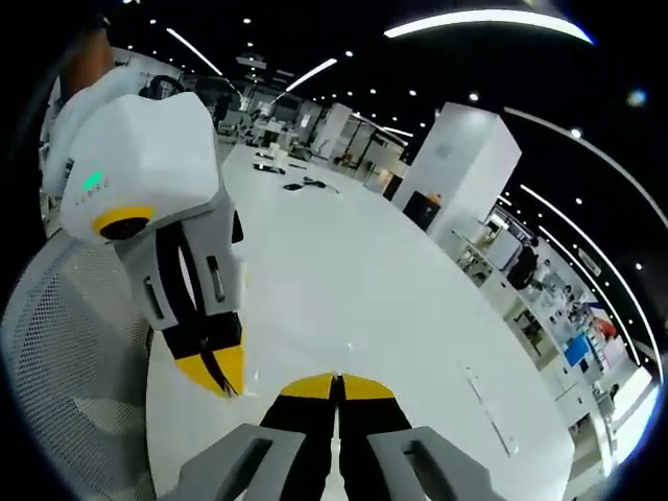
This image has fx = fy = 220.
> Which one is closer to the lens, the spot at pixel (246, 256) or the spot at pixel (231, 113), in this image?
spot at pixel (246, 256)
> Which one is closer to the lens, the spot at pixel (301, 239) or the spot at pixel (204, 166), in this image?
spot at pixel (204, 166)
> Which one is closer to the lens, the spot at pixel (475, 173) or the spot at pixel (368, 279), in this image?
spot at pixel (368, 279)
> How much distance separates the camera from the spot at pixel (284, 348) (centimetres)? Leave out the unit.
29.5
